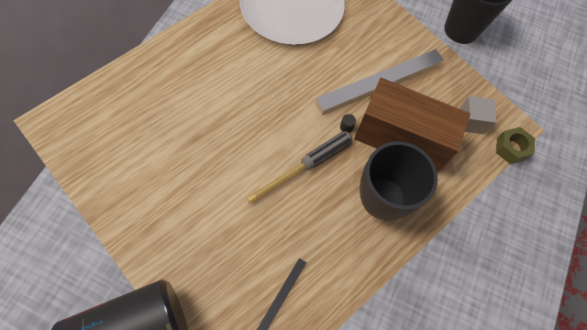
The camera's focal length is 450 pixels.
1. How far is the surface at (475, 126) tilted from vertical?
About 0 degrees
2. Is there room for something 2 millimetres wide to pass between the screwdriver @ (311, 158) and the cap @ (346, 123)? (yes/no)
Yes
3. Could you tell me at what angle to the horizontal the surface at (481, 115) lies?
About 1 degree
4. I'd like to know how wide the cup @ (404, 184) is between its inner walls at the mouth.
About 68 millimetres
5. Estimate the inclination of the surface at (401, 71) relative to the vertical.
About 90 degrees
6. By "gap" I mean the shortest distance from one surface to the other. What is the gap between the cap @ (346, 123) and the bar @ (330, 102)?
About 19 millimetres
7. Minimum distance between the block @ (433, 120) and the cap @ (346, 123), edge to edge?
About 6 millimetres
